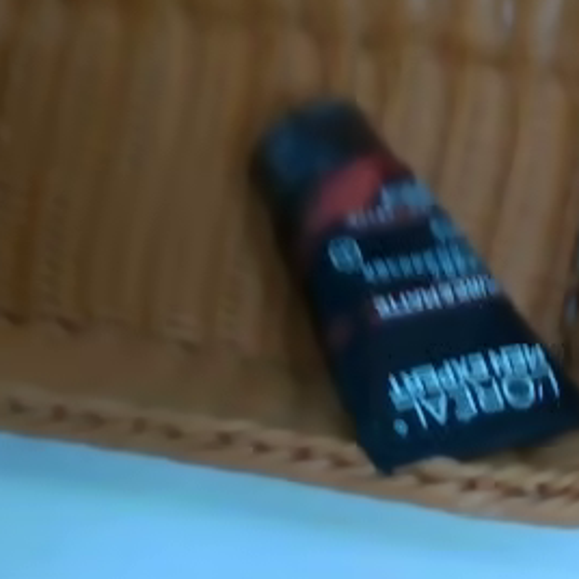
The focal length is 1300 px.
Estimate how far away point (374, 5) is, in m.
0.432
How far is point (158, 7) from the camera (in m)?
0.456
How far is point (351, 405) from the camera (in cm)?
36.8
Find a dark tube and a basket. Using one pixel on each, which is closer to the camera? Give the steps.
Dark tube: pixel (439, 370), depth ≈ 36.7 cm
Basket: pixel (7, 230), depth ≈ 46.0 cm
Depths: 36.7 < 46.0
Answer: dark tube
